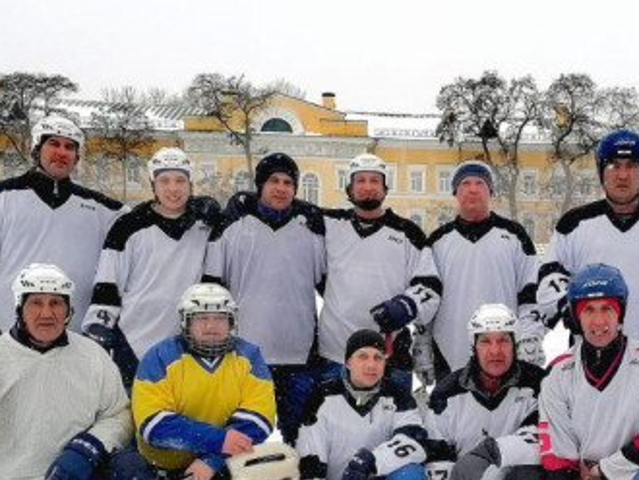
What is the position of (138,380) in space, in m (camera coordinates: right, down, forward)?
(-0.73, 0.58, 4.24)

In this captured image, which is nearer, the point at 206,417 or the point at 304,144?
the point at 206,417

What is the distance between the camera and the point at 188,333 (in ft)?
14.1

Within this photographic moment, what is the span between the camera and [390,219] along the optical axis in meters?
5.03

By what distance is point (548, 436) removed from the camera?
149 inches

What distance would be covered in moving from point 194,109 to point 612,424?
178 feet

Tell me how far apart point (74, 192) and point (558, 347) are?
11306 mm

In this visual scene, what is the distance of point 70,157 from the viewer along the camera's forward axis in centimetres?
497

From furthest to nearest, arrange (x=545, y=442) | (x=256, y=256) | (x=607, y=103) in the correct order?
(x=607, y=103) > (x=256, y=256) > (x=545, y=442)

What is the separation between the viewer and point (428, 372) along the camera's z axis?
5036mm

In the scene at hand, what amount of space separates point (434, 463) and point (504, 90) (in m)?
47.9

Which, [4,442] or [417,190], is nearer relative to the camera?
[4,442]

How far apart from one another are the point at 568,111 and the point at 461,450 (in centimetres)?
4766

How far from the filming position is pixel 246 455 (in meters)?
3.96

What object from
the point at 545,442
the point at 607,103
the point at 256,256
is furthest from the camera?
the point at 607,103

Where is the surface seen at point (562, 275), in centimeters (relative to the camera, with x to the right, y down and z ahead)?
(109, 16, 449)

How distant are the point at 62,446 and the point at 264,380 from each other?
84 centimetres

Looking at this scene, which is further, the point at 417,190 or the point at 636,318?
the point at 417,190

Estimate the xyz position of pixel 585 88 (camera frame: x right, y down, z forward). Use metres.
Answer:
(13.06, -7.50, 49.48)

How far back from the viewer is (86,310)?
4945mm

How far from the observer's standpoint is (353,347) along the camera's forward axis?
4231 mm

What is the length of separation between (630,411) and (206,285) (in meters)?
1.82

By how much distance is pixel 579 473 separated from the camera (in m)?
3.75
